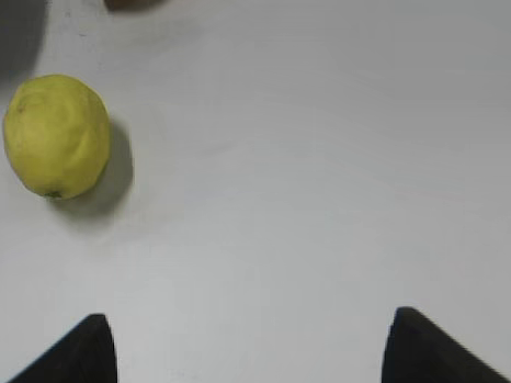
can u tell if the yellow lemon is left or right of gripper
Left

What is the forward (approach-axis) distance from the jaw tips to the yellow lemon? No need to be exact.
24 cm

